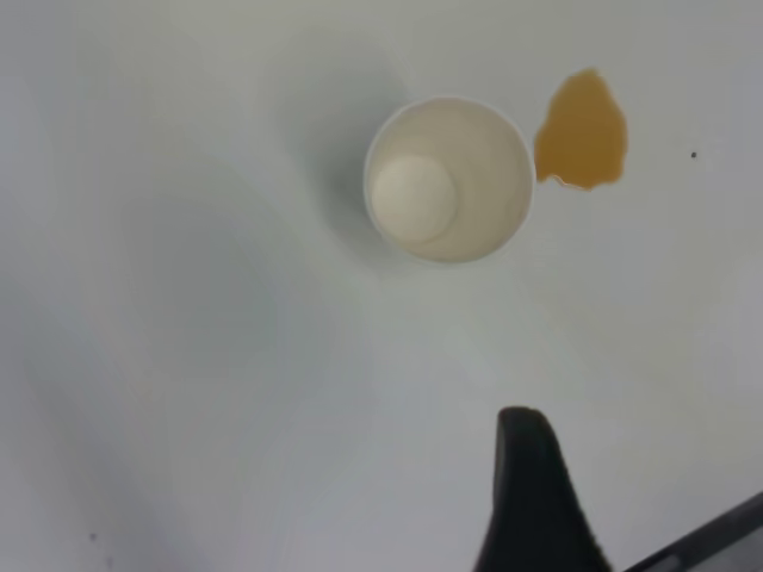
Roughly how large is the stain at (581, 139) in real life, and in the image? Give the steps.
True size ~ 8.0 cm
Edge pixels: (573, 184), (595, 71)
Size in pixels = sqrt((595 - 573)**2 + (184 - 71)**2) = 115 px
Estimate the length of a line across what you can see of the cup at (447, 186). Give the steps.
True size ~ 9.9 cm
Edge pixels: (435, 261), (462, 98)
Size in pixels = sqrt((462 - 435)**2 + (261 - 98)**2) = 165 px
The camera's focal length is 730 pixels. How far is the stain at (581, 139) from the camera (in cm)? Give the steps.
Distance = focal length * true size / size in pixels = 730 * 8.0 / 115 = 50.8 cm
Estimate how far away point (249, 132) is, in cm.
48.0
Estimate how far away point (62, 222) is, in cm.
46.7
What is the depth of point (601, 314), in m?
0.518
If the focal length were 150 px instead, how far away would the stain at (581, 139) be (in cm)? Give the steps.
Distance = focal length * true size / size in pixels = 150 * 8.0 / 115 = 10.4 cm
